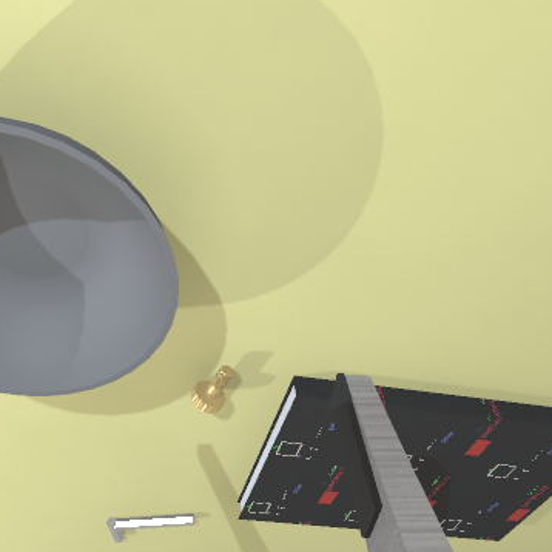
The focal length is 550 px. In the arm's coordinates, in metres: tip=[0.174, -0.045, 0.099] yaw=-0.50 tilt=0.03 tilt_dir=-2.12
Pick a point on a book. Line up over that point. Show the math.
Book: at (447, 449)
Where the gripper would land: (169, 159)
Offset right in the picture ≈ 0.167 m
Offset up in the picture ≈ -0.185 m
Picture right, in the arm's axes = (cos(yaw), sin(yaw)) = (cos(-0.50), sin(-0.50)) = (0.878, -0.479)
Picture up, in the arm's axes = (-sin(yaw), cos(yaw)) = (0.479, 0.878)
Move = offset right × picture right + offset up × picture up = 0.167 × (0.878, -0.479) + (-0.185) × (0.479, 0.878) = (0.058, -0.242) m
Target = tip + move = (0.174, -0.045) + (0.058, -0.242) = (0.232, -0.287) m
Length of the move = √(0.058² + (-0.242)²) = 0.249 m
Lined up already (within 0.02 m)? 0.249 ≥ 0.02, so no
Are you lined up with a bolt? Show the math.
Bolt: at (212, 392)
Where the gripper would land: (169, 159)
Offset right in the picture ≈ 0.020 m
Offset up in the picture ≈ -0.131 m
Picture right, in the arm's axes = (cos(yaw), sin(yaw)) = (cos(-0.50), sin(-0.50)) = (0.878, -0.479)
Picture up, in the arm's axes = (-sin(yaw), cos(yaw)) = (0.479, 0.878)
Move = offset right × picture right + offset up × picture up = 0.020 × (0.878, -0.479) + (-0.131) × (0.479, 0.878) = (-0.045, -0.125) m
Target = tip + move = (0.174, -0.045) + (-0.045, -0.125) = (0.129, -0.170) m
Length of the move = √((-0.045)² + (-0.125)²) = 0.133 m
Lined up (within 0.02 m)? 0.133 ≥ 0.02, so no
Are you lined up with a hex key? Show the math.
Hex key: at (147, 523)
Where the gripper would land: (169, 159)
Offset right in the picture ≈ -0.025 m
Offset up in the picture ≈ -0.292 m
Picture right, in the arm's axes = (cos(yaw), sin(yaw)) = (cos(-0.50), sin(-0.50)) = (0.878, -0.479)
Picture up, in the arm's axes = (-sin(yaw), cos(yaw)) = (0.479, 0.878)
Move = offset right × picture right + offset up × picture up = -0.025 × (0.878, -0.479) + (-0.292) × (0.479, 0.878) = (-0.162, -0.244) m
Target = tip + move = (0.174, -0.045) + (-0.162, -0.244) = (0.012, -0.289) m
Length of the move = √((-0.162)² + (-0.244)²) = 0.293 m
Lined up (within 0.02 m)? 0.293 ≥ 0.02, so no
